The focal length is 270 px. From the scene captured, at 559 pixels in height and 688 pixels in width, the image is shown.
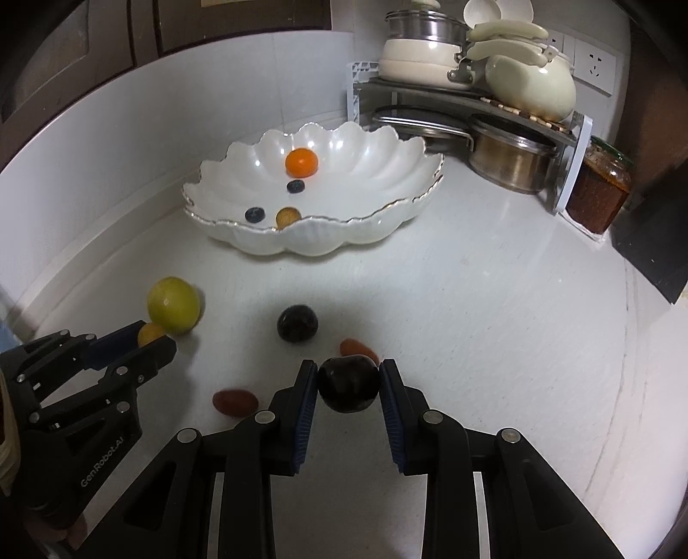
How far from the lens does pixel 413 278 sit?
0.224 meters

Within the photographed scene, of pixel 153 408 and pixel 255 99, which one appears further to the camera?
pixel 255 99

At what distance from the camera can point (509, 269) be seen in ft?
0.750

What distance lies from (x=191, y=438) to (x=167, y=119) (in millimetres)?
409

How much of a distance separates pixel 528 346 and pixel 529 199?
0.281m

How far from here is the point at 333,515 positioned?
0.112m

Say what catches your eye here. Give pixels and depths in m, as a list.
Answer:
- small orange mandarin [301,162]: 0.319 m
- round dark purple plum [348,384]: 0.104 m

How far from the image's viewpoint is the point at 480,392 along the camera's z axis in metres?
0.156

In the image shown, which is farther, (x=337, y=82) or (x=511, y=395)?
(x=337, y=82)

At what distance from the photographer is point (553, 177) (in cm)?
34.0

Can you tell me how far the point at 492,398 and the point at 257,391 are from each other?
0.161 m

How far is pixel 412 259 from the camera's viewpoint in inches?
9.42

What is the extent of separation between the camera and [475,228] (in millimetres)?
270

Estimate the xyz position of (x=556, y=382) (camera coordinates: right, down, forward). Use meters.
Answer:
(0.163, 0.068, 0.151)

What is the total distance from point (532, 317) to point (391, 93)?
540 mm

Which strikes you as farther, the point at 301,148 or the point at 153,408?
the point at 301,148

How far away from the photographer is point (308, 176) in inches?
13.38

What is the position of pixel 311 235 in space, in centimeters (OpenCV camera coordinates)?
(-2.6, -4.1, 17.9)
